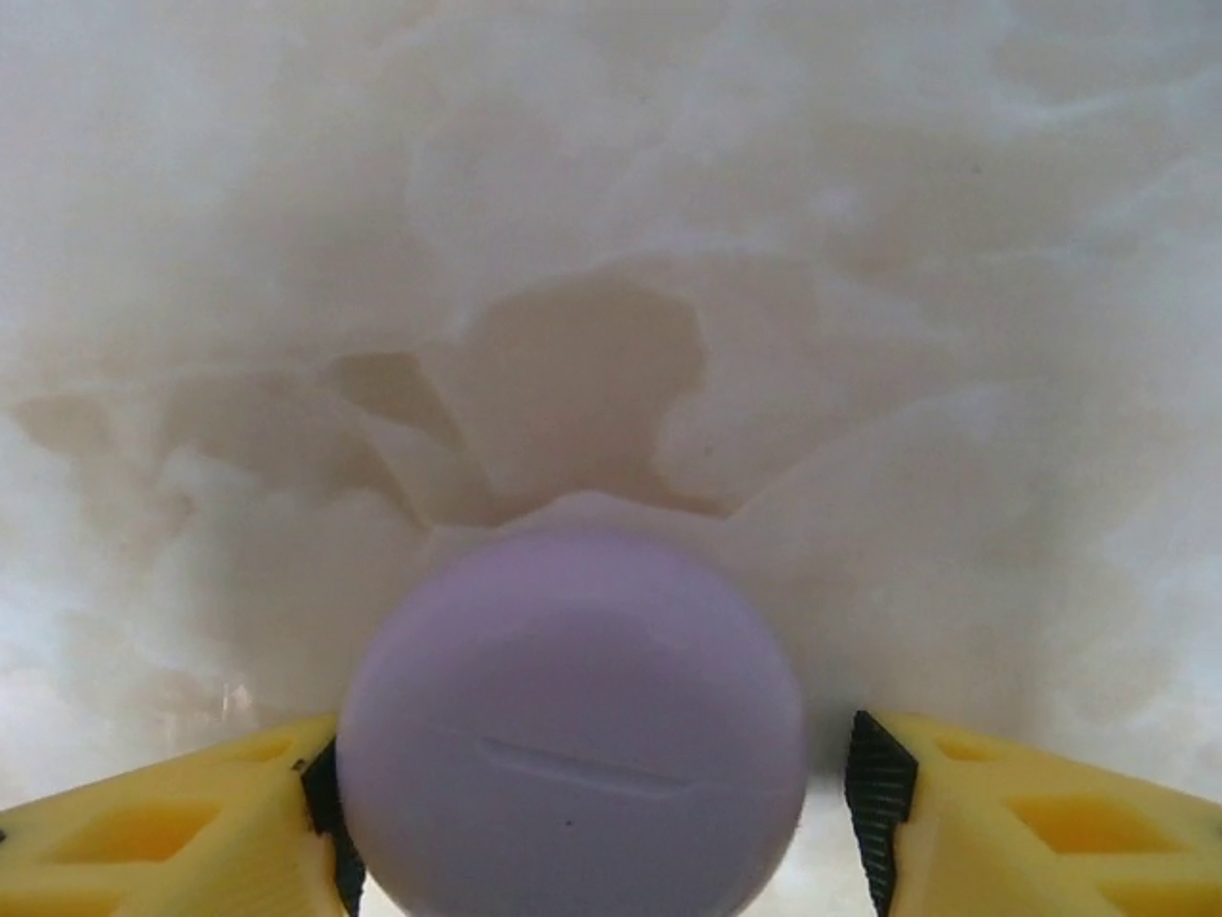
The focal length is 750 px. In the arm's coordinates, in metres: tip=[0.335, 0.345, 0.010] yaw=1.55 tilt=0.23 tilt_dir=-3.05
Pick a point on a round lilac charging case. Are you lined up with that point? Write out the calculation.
Round lilac charging case: at (573, 726)
Going straight down, the gripper lands at: (616, 750)
Gap right in the picture ≈ -0.004 m
Gap up in the picture ≈ 0.014 m
Picture right, in the arm's axes = (cos(yaw), sin(yaw)) = (cos(1.55), sin(1.55)) = (0.021, 1.000)
Picture up, in the arm's axes = (-sin(yaw), cos(yaw)) = (-1.000, 0.021)
Move = gap right × picture right + gap up × picture up = -0.004 × (0.021, 1.000) + 0.014 × (-1.000, 0.021) = (-0.014, -0.004) m
Goal = tip + move = (0.335, 0.345) + (-0.014, -0.004) = (0.321, 0.341) m
Length of the move = √((-0.014)² + (-0.004)²) = 0.015 m
Lined up (within 0.02 m)? 0.015 < 0.02, so yes
